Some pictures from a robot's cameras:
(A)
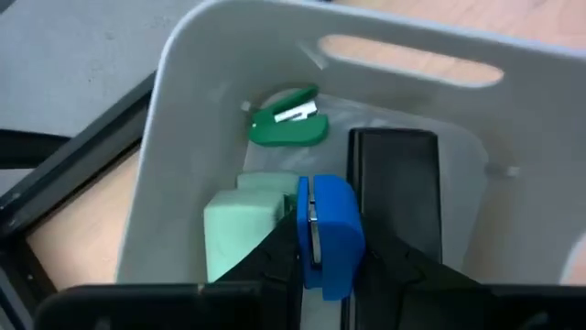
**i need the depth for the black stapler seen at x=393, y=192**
approximately 10.7 cm

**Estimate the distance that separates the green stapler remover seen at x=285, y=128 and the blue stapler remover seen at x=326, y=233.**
approximately 7.0 cm

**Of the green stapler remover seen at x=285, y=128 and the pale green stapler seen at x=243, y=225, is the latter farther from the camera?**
no

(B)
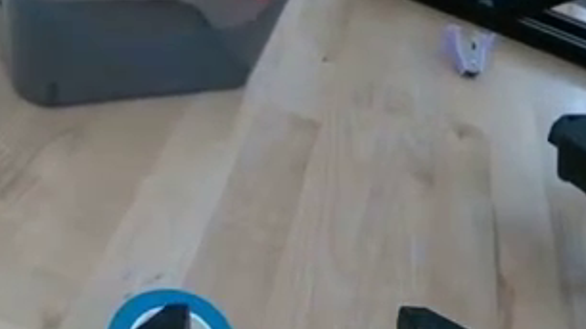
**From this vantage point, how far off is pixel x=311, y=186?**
approximately 42.4 cm

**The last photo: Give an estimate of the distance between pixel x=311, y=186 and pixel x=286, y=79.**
approximately 12.2 cm

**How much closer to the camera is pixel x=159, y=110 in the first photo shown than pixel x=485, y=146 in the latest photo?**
44.8 cm

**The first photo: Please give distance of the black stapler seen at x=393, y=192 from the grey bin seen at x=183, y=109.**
approximately 7.8 cm

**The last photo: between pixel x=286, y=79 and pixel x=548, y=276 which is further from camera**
pixel x=286, y=79

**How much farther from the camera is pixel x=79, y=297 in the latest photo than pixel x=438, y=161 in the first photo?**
19.0 cm

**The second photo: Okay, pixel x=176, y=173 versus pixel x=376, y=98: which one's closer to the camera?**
pixel x=176, y=173

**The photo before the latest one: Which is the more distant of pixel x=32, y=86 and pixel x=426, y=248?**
pixel x=32, y=86

